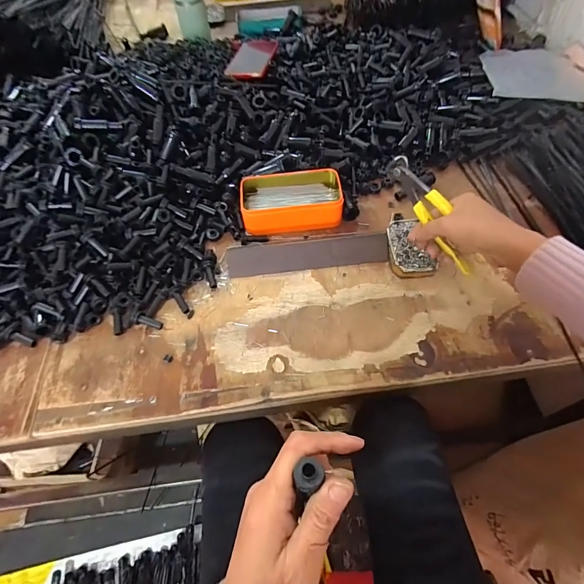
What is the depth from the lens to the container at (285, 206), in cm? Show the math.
Opposite edges: (239, 208), (344, 197)
Real size parallel to the image plane ≈ 15.5 cm
Size in pixels = √((344 - 239)² + (208 - 197)²) = 106 px
Focal length ≈ 370 px
Depth = focal length × real size / size in pixels = 370 × 15.5 / 106 = 54.1 cm
